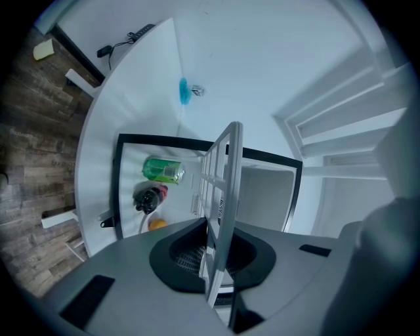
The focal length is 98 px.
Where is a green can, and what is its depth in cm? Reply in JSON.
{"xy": [163, 171], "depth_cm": 24.0}
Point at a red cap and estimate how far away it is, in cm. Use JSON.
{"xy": [164, 190], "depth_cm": 28.8}
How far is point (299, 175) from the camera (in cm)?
20.2
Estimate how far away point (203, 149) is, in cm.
18.5
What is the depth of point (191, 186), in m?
0.389
